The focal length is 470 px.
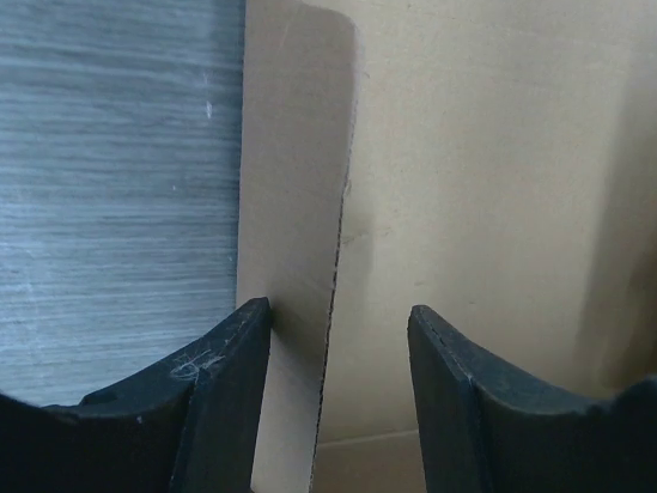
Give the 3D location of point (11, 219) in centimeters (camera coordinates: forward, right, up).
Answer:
(15.2, -10.2, 0.9)

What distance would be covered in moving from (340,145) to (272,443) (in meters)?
0.109

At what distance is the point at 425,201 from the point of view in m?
0.190

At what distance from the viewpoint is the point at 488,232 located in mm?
203

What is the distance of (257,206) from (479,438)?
0.345 feet

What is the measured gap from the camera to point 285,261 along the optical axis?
0.484 feet

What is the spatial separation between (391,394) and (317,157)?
131mm

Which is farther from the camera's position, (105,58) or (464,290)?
(464,290)

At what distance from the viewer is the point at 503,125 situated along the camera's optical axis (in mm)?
188

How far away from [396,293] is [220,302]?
2.88 inches

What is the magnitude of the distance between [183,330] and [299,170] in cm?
8.3

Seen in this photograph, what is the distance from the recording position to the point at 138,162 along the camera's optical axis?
15.7 cm

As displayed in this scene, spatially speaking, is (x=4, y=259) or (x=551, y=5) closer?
(x=4, y=259)

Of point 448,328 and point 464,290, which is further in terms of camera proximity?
point 464,290

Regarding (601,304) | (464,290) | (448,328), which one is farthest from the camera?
(601,304)

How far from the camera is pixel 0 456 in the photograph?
38mm

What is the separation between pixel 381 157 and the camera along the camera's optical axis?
0.586 feet

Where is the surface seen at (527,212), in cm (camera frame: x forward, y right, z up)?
(20.5, 8.8, 1.5)

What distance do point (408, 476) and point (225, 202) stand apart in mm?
167

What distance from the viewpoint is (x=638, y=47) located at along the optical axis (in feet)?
0.637

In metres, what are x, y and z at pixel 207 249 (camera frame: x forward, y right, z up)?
(0.172, -0.044, -0.001)

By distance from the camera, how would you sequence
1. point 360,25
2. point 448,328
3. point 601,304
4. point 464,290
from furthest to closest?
1. point 601,304
2. point 464,290
3. point 360,25
4. point 448,328

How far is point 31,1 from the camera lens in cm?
13.6
